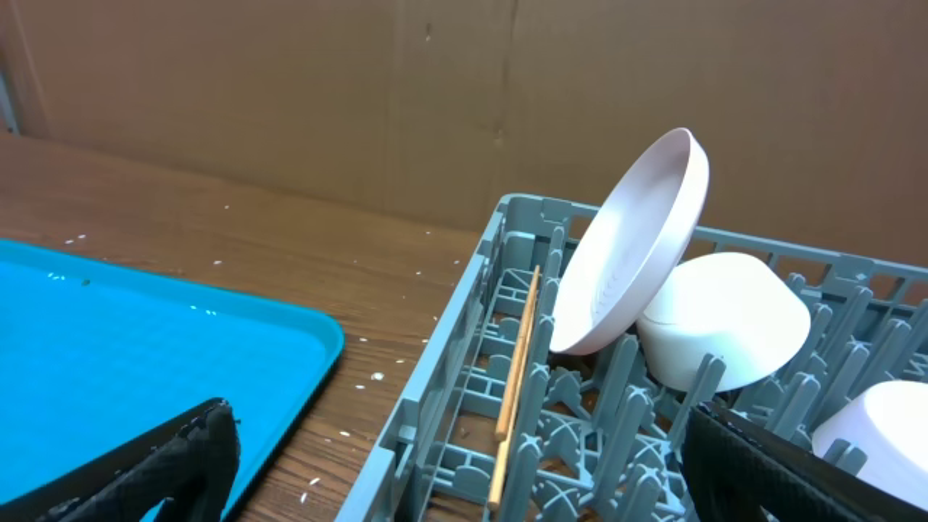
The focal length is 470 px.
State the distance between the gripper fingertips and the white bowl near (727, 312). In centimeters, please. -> 27.8 cm
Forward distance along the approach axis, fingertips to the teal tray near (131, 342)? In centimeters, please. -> 23.8 cm
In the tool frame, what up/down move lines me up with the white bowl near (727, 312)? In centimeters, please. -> 8.9 cm down
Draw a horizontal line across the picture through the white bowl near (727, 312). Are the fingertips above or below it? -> below
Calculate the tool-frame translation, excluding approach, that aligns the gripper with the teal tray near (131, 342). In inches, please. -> 10.4 in left / 5.7 in down
